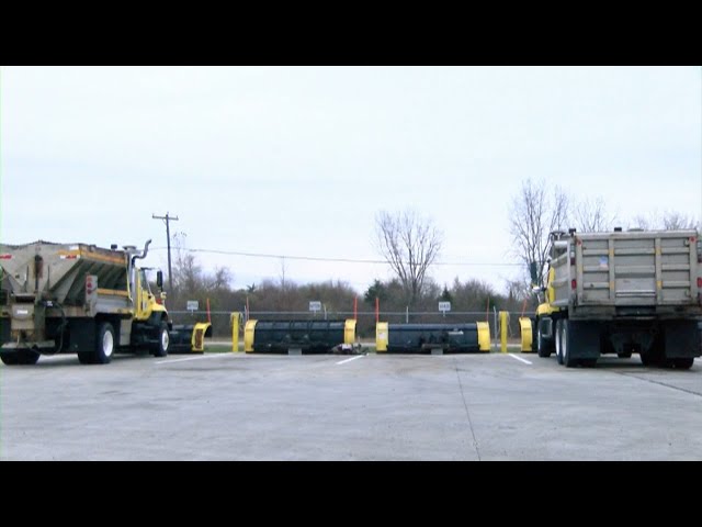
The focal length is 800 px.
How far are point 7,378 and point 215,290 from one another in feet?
135

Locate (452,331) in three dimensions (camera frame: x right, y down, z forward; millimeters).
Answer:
(3544, 2356, 28109)

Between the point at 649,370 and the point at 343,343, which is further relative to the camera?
the point at 343,343

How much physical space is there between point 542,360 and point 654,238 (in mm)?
6732

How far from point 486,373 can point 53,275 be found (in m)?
11.5

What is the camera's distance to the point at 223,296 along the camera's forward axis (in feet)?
183

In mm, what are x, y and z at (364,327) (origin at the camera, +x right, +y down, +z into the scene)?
(721, 3376, 42344)

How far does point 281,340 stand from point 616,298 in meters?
13.9

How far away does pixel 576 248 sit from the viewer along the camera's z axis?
18312mm

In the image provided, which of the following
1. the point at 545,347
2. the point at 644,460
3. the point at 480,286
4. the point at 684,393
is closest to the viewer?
the point at 644,460

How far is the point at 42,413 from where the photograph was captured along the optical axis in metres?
11.5

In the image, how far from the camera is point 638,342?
61.8 ft

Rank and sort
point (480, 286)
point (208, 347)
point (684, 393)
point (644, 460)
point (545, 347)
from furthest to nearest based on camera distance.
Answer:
1. point (480, 286)
2. point (208, 347)
3. point (545, 347)
4. point (684, 393)
5. point (644, 460)

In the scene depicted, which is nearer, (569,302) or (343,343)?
(569,302)

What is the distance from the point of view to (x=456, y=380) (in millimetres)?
16438

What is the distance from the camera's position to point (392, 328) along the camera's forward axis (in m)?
28.4

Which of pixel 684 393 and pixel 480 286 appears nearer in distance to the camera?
pixel 684 393

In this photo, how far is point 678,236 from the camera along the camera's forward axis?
59.0 feet

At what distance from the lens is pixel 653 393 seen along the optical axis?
532 inches

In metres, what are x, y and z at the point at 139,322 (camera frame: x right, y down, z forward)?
(-6.75, 1.88, 25.73)

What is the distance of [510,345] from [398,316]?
959 cm

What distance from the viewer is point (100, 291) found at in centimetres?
2208

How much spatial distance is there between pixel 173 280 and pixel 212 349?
114ft
